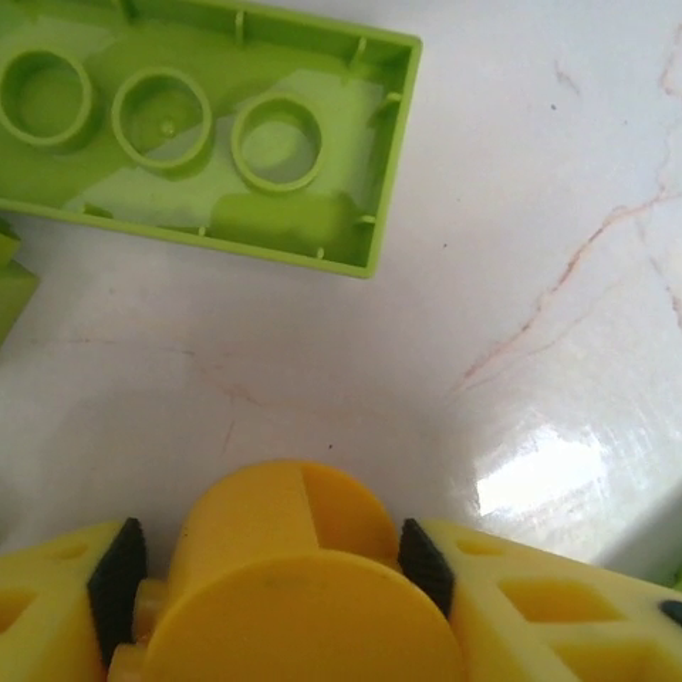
gripper close to the light green plate at 162,128: should it move right or left to back off?
Answer:
right
From the camera's view, does the orange-yellow brick at 290,625 sit to the right or to the left of the light green plate at 162,128?
Answer:
right
To put the light green plate at 162,128 at the orange-yellow brick at 290,625, which way in the frame must it move? Answer with up or down.
Answer:
down
